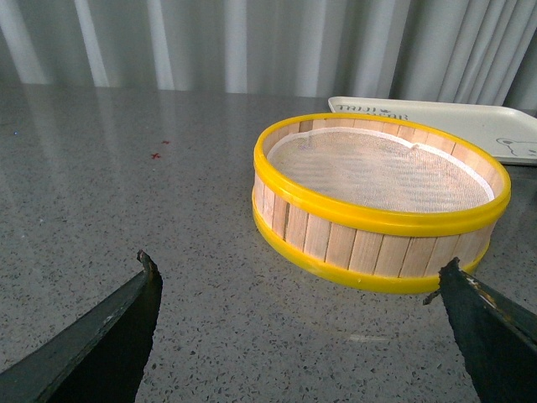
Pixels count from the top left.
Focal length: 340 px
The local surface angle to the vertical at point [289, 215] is 3 degrees.
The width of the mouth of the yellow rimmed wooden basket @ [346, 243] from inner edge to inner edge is 0.211 m.
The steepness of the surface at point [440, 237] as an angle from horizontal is 85 degrees.
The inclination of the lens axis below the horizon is 31 degrees.
